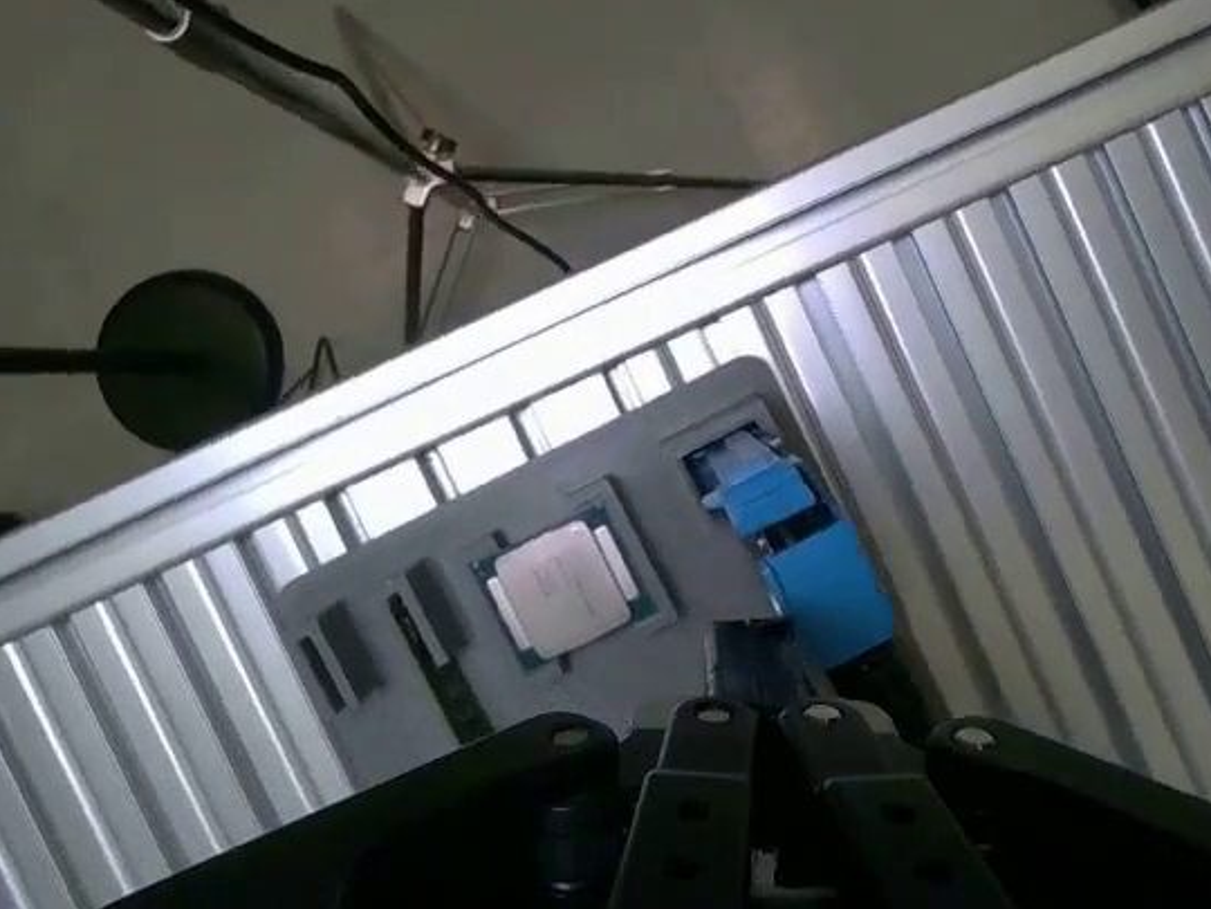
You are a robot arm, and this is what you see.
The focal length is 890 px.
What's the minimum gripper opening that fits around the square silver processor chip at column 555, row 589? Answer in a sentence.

The physical width of the square silver processor chip at column 555, row 589 comes out to 4.7 centimeters.

